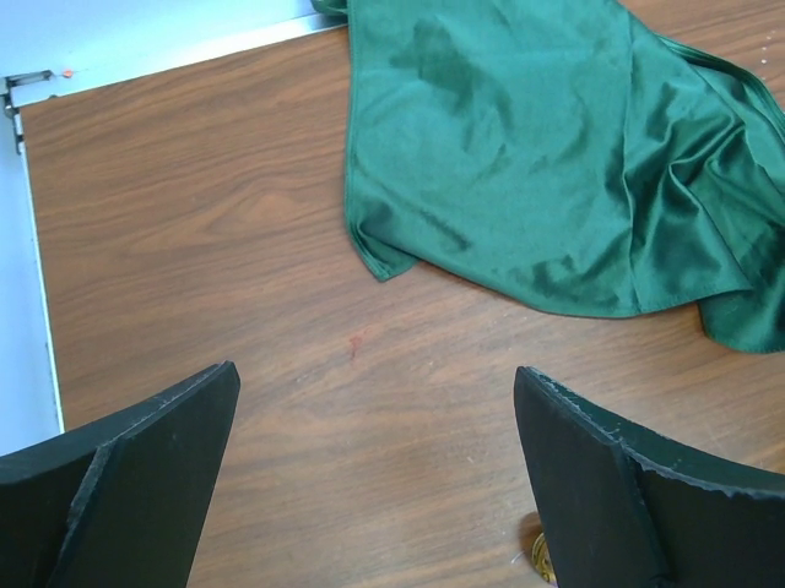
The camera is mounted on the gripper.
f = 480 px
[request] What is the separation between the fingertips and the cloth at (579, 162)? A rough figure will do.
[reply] 13 in
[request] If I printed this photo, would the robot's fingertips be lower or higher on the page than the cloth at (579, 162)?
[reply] lower
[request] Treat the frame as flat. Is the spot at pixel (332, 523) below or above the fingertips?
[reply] below
